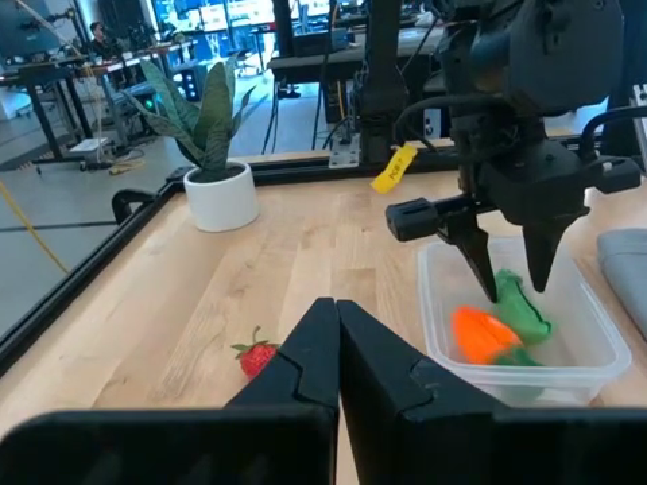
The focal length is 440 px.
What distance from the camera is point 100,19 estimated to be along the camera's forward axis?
4.274m

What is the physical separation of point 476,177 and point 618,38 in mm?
119

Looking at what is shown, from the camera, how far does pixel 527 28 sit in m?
0.235

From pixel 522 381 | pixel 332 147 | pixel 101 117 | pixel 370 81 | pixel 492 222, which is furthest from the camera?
pixel 101 117

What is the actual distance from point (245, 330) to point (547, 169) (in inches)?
11.30

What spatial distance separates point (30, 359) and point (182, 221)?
0.974 feet

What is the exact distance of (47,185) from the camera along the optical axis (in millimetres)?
3927

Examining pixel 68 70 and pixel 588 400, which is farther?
pixel 68 70

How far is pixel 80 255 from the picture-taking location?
2.601 meters

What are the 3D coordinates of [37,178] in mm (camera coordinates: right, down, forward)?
(-2835, -634, 4141)

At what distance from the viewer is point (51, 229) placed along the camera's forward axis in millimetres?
2989

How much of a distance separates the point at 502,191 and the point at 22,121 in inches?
266.32

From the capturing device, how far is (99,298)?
49.4 cm

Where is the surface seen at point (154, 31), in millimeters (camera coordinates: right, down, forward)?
(-1804, -2246, 4541)

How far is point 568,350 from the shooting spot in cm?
33.4

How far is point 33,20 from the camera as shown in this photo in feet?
12.867

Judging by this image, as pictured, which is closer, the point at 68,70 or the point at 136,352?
the point at 136,352
